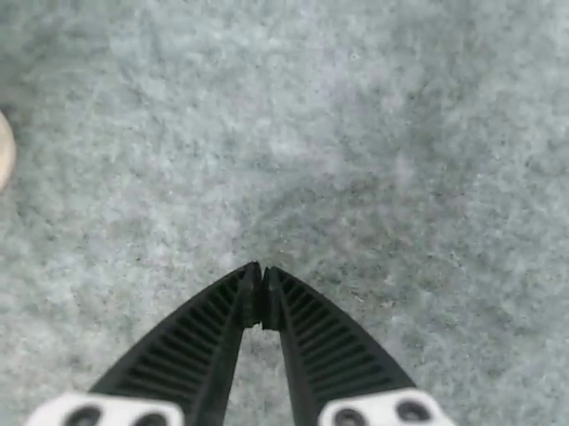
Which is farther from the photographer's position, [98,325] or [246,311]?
[98,325]

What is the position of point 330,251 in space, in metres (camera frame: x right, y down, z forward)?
(0.017, 0.015, 0.140)

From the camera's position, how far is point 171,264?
13.9 cm

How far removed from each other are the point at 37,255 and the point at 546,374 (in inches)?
7.26

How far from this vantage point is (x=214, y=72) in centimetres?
13.1

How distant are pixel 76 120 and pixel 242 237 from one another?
0.218ft

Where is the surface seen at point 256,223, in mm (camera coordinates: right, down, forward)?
(-8, 5, 138)

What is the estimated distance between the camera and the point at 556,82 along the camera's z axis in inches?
5.37

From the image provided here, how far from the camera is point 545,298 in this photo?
0.472 ft

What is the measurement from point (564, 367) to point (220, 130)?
150mm

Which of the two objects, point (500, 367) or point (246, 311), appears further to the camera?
point (500, 367)

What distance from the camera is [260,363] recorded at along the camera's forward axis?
0.143 meters

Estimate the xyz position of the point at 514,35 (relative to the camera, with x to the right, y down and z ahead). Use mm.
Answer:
(78, -58, 134)

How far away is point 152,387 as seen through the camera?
8.2cm

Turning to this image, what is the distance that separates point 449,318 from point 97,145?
0.441ft

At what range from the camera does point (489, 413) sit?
0.147 metres

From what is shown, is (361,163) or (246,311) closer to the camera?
(246,311)

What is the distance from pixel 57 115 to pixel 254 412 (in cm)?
12.2

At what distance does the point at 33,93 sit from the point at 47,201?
35 mm

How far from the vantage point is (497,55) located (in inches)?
5.29

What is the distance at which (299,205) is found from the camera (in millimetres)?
138
